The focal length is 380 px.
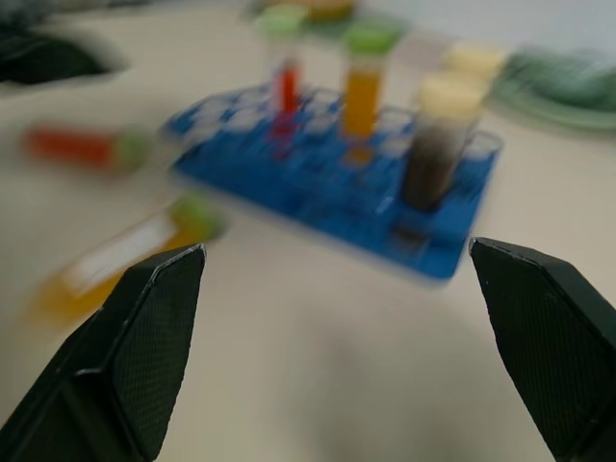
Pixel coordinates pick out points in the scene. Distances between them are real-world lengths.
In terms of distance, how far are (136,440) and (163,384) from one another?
0.037ft

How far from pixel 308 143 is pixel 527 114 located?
1.001 ft

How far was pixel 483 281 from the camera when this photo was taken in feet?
0.31

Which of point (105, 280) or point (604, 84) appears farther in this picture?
point (604, 84)

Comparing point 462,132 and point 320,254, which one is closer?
point 462,132

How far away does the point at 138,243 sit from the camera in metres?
0.23

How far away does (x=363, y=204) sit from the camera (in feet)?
0.77

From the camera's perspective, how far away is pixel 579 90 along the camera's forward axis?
420 mm

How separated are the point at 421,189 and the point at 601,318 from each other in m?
0.16

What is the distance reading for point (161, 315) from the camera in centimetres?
7.2

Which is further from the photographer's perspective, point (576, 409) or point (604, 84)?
point (604, 84)

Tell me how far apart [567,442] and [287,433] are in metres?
0.13

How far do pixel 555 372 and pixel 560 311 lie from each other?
0.45 inches

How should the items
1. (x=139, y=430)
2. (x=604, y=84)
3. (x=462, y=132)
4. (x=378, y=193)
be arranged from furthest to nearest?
(x=604, y=84) > (x=378, y=193) > (x=462, y=132) > (x=139, y=430)

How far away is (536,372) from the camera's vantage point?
0.07 meters

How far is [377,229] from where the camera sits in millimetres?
249

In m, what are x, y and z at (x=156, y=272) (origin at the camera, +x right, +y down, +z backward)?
(-0.028, 0.008, -0.073)

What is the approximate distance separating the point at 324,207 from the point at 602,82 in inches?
14.46

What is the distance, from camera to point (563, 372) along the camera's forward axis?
66 millimetres

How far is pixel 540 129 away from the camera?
16.58 inches

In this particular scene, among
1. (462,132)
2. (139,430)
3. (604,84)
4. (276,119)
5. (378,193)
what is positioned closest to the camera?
(139,430)

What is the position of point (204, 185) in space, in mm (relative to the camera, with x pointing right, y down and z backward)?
(-78, -35, -308)

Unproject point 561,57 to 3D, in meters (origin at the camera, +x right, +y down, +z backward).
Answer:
(0.291, -0.192, -0.419)
